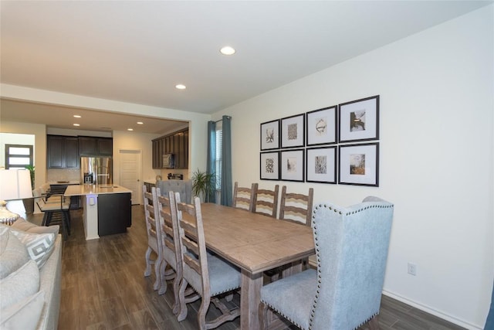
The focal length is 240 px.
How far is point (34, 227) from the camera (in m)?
1.82
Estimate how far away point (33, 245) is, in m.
1.40
